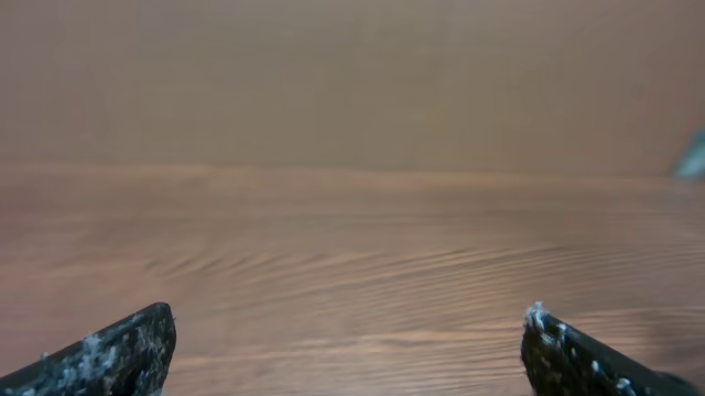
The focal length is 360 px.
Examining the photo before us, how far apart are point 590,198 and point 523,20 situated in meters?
0.34

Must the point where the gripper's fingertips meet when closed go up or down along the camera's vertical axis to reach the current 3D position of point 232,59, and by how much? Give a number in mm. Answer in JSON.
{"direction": "up", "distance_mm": 239}

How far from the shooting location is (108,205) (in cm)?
44.8

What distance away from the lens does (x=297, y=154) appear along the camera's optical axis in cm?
61.4

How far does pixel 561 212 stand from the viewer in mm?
589

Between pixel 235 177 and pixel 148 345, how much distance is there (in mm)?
497

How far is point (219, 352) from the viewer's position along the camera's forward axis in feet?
0.93

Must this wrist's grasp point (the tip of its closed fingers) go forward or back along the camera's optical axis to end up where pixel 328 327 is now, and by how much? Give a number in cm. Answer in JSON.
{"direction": "forward", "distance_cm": 22.6}

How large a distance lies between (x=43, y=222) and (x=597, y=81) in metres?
0.91

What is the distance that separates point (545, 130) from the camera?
71.5 cm

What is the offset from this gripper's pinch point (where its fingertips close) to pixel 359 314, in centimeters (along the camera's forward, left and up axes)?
(24.4, -0.7, -7.6)

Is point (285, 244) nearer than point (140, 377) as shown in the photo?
No

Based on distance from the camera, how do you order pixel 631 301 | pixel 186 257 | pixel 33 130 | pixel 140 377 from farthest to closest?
pixel 33 130 → pixel 631 301 → pixel 186 257 → pixel 140 377

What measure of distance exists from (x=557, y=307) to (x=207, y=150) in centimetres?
53.0

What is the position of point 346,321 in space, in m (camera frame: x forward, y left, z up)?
(0.329, 0.007, -0.113)

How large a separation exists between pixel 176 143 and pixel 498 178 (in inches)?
22.49

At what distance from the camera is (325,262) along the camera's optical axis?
0.40 metres

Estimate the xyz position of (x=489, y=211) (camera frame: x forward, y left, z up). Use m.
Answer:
(0.558, -0.212, -0.020)

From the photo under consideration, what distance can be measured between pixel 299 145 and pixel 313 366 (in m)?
0.40

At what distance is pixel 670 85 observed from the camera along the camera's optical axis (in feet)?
2.40

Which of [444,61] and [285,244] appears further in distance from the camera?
[444,61]

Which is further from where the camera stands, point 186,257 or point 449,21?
point 449,21

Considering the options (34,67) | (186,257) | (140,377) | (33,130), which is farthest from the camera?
(33,130)

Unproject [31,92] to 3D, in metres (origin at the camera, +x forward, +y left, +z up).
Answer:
(0.481, 0.438, 0.144)

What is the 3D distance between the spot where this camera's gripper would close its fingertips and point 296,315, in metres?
0.25

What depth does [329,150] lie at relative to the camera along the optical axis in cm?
62.4

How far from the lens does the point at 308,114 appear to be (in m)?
0.59
